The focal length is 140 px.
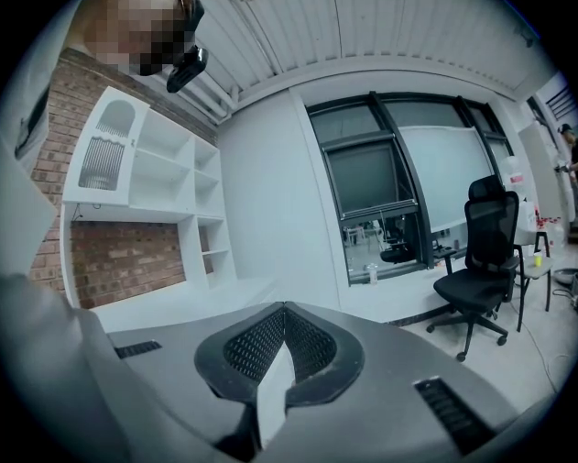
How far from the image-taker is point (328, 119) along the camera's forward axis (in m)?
1.371

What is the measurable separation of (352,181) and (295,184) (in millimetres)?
622

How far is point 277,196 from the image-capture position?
1.180m

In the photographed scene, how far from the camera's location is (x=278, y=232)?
117.8 centimetres

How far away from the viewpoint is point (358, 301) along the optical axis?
101.3cm

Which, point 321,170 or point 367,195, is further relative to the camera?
point 367,195

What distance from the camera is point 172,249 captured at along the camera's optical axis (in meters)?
0.798

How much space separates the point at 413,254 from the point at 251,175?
184.9cm

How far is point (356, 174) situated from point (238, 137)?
4.315ft

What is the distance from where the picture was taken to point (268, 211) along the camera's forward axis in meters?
1.198

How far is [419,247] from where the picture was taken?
1.114m

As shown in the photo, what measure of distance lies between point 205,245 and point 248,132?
1207 mm

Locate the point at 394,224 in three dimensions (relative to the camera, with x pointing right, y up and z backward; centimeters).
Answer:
(107.6, 7.7, -121.9)

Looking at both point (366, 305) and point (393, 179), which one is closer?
point (366, 305)

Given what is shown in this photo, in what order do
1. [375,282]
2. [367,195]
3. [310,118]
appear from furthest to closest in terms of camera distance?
[310,118], [367,195], [375,282]

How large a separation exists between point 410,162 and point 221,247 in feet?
6.269

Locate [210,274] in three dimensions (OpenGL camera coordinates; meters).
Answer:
(-0.647, -0.353, -1.025)

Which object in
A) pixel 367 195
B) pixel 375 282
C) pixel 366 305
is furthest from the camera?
pixel 367 195

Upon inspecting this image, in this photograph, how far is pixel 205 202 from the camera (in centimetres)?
102.8

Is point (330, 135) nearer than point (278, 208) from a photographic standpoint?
No

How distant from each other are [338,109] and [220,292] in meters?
2.195

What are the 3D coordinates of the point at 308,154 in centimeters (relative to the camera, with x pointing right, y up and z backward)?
(16.6, 66.8, -111.1)

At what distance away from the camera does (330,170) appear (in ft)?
4.338
